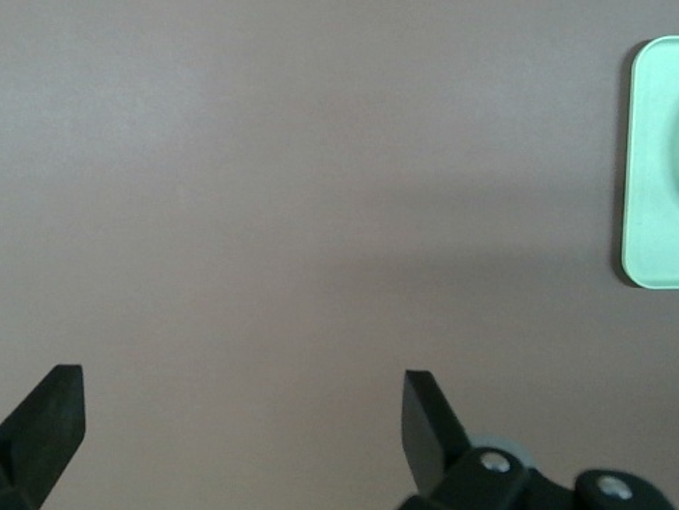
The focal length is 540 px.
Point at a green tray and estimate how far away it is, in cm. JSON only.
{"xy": [672, 221], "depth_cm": 57.6}
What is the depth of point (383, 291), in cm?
58.5
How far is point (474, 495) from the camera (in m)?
0.10
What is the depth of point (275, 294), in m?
0.58
